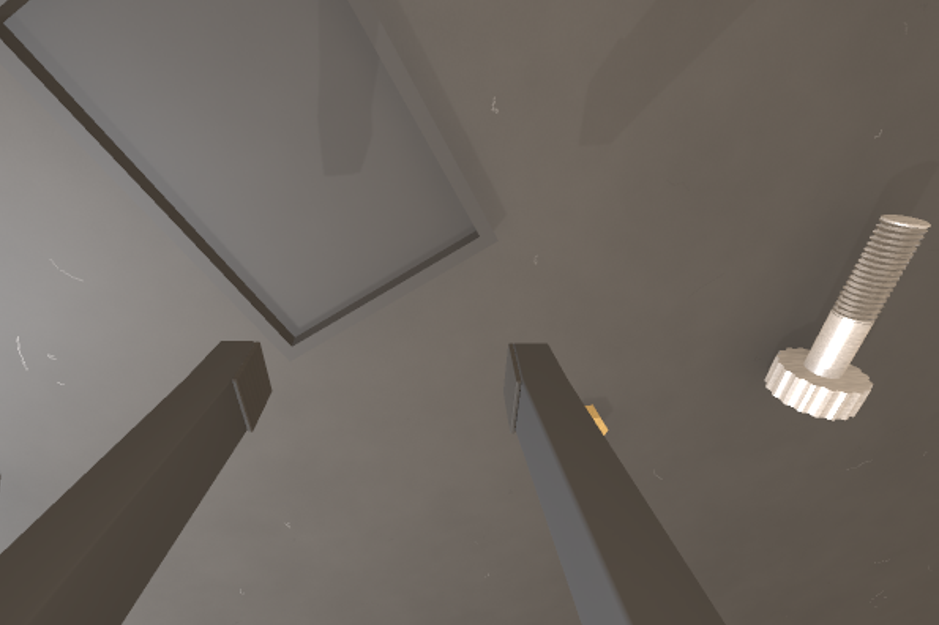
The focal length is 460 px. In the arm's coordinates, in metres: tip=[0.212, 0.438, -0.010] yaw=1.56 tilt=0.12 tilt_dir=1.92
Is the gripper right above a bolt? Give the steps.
Bolt: at (846, 329)
Where the gripper would land: (386, 269)
Offset right in the picture: about 0.201 m
Offset up in the picture: about -0.027 m
Picture right, in the arm's axes = (cos(yaw), sin(yaw)) = (cos(1.56), sin(1.56)) = (0.011, 1.000)
Picture up, in the arm's axes = (-sin(yaw), cos(yaw)) = (-1.000, 0.011)
Move = offset right * picture right + offset up * picture up = 0.201 * (0.011, 1.000) + (-0.027) * (-1.000, 0.011) = (0.029, 0.201) m
Goal = tip + move = (0.212, 0.438) + (0.029, 0.201) = (0.241, 0.639) m
Distance to move = sqrt(0.029^2 + 0.201^2) = 0.203 m
Lined up (within 0.02 m)? 0.203 >= 0.02, so no
